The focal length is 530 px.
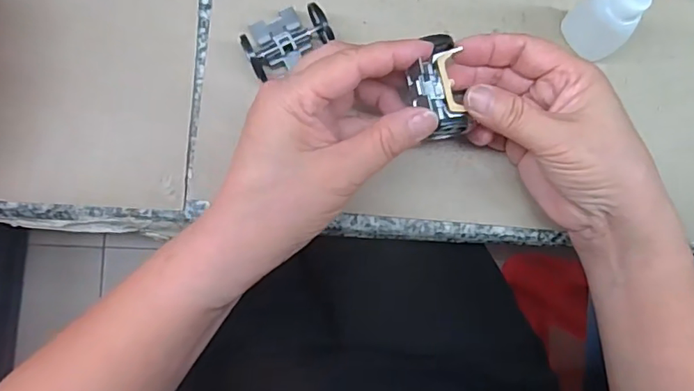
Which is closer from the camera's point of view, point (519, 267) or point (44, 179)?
point (44, 179)

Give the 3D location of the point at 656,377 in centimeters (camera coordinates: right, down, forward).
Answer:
(17.3, 10.2, 28.3)

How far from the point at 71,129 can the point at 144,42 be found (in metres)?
0.063

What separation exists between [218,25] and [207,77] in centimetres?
3.1

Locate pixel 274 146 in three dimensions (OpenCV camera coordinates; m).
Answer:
(-0.031, -0.022, 0.233)

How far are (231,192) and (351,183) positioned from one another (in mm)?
53

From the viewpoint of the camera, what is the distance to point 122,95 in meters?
0.305

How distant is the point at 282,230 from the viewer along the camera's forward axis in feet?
0.784

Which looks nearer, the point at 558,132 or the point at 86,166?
the point at 558,132

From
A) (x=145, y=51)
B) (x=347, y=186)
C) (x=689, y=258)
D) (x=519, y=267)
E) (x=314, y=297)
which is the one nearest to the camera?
(x=347, y=186)

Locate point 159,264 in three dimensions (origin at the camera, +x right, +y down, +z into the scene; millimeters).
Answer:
(-83, 31, 249)

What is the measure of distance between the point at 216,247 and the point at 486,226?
6.22 inches

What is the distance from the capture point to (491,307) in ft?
1.408

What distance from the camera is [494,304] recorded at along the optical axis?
43.1cm

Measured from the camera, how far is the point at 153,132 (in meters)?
0.306

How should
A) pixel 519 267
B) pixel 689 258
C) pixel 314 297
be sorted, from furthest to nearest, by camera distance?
1. pixel 519 267
2. pixel 314 297
3. pixel 689 258

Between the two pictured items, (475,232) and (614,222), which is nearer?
(614,222)

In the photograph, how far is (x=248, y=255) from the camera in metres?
0.240

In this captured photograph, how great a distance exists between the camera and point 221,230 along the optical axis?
24.0 cm

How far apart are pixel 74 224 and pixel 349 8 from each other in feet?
0.657

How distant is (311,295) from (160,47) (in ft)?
0.733

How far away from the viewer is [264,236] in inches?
9.34

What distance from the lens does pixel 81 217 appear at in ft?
1.015
